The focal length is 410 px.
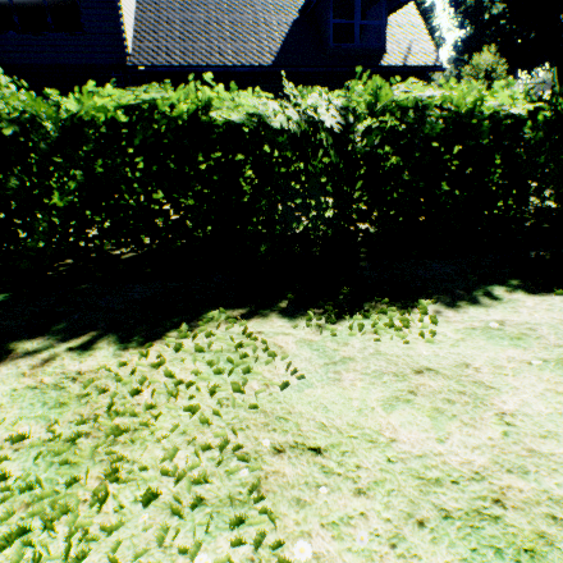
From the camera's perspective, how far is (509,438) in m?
2.57

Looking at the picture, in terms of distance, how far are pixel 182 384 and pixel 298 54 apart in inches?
539

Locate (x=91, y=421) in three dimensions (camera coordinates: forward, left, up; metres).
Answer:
(3.23, 1.43, -1.07)

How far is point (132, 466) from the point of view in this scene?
107 inches

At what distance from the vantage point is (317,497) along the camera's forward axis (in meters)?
2.28

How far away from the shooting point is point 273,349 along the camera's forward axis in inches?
148

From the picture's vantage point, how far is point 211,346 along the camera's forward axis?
3.76 m

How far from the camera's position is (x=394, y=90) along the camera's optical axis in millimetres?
5688

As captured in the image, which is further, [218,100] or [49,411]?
[218,100]

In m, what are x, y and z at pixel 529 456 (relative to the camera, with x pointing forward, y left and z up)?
(2.42, -1.54, -1.08)

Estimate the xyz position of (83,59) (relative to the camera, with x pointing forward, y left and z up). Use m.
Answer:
(13.30, 6.10, 6.92)

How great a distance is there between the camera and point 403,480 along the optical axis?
2337mm

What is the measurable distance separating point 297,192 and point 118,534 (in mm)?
4637

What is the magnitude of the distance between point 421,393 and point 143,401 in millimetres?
2173

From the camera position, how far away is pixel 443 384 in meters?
3.14

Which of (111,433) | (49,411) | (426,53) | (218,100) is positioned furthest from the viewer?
(426,53)

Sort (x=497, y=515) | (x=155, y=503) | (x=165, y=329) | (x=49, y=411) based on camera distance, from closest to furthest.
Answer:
(x=497, y=515) → (x=155, y=503) → (x=49, y=411) → (x=165, y=329)

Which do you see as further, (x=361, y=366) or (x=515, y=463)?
(x=361, y=366)

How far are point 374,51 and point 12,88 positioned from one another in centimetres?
1247

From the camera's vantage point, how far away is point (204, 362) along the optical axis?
11.7 feet

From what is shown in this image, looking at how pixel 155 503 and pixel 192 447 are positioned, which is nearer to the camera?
pixel 155 503

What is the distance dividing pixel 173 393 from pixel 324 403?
46.7 inches

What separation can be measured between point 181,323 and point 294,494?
97.6 inches
